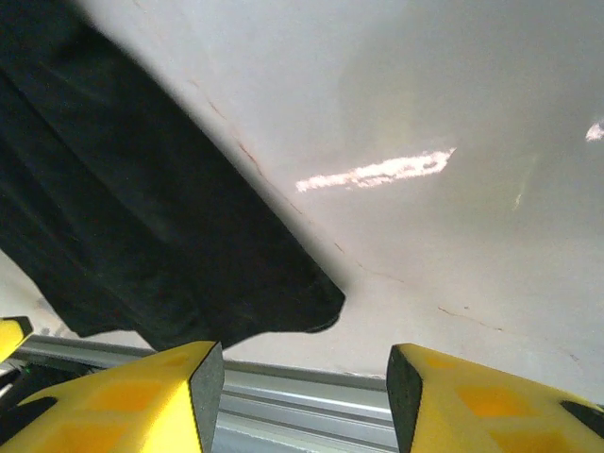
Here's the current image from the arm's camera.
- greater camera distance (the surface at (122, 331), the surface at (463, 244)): The surface at (122, 331)
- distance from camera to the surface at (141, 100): 12 cm
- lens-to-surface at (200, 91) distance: 11 cm
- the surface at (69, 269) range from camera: 22 cm
